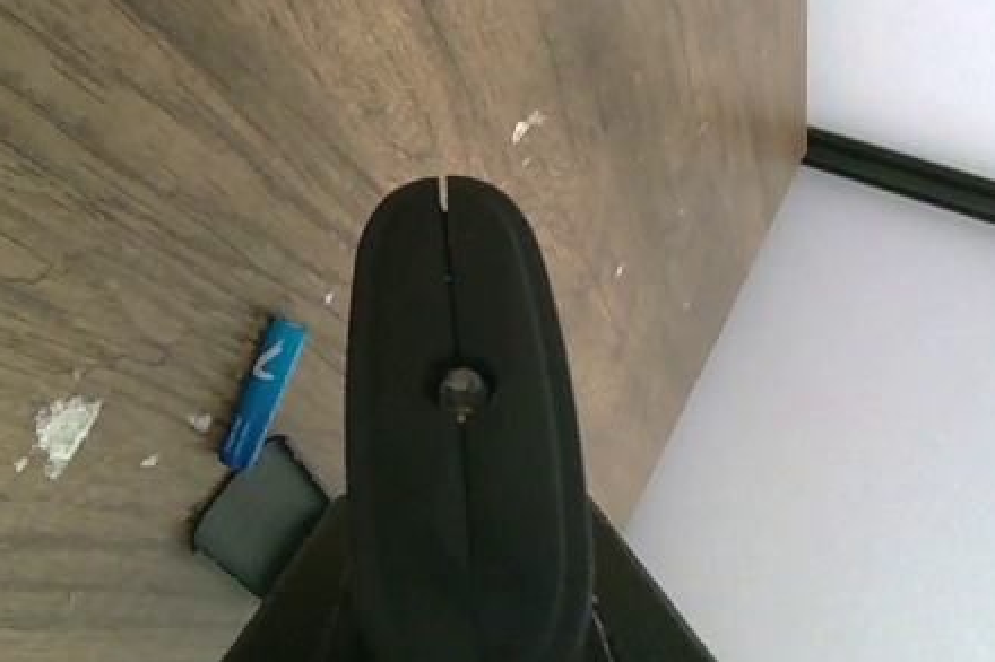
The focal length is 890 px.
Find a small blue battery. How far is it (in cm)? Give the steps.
Pixel: (283, 337)
Edges: (232, 469), (291, 322)
Size in the image = √((291 − 232)² + (469 − 322)²) = 158 px
Real size ≈ 4.4 cm
Distance = focal length × real size / size in the image = 890 × 4.4 / 158 = 24.8 cm
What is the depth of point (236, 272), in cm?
22.8
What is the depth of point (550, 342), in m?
0.070
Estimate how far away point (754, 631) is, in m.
0.707
